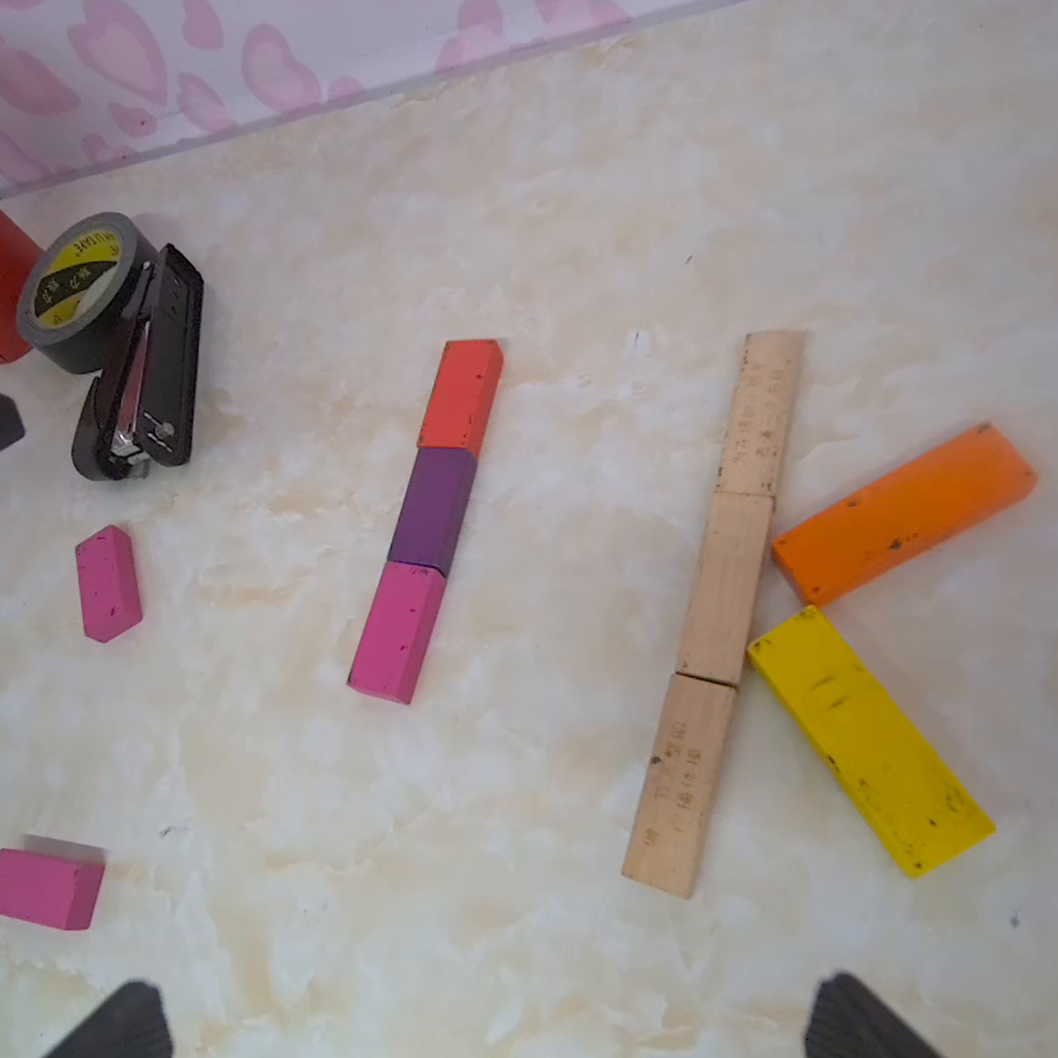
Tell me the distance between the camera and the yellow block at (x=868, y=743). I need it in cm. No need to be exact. approximately 25 centimeters
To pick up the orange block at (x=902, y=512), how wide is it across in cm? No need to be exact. approximately 3 centimeters
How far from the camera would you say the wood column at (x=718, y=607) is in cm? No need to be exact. approximately 28 centimeters
